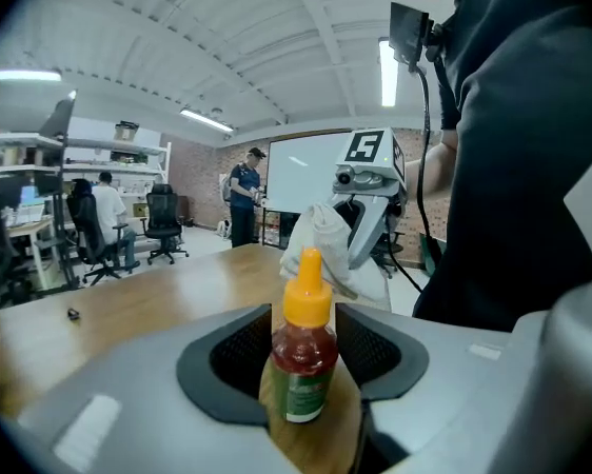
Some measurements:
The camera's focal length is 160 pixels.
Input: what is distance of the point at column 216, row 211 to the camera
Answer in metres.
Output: 4.291 metres
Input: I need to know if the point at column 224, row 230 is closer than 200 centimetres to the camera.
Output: no
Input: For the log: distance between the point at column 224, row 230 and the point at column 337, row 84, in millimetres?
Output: 3830 millimetres
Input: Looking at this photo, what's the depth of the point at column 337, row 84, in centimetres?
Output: 188.0 centimetres
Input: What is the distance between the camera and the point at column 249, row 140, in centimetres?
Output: 354.6 centimetres
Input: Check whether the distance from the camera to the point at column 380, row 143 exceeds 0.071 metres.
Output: yes
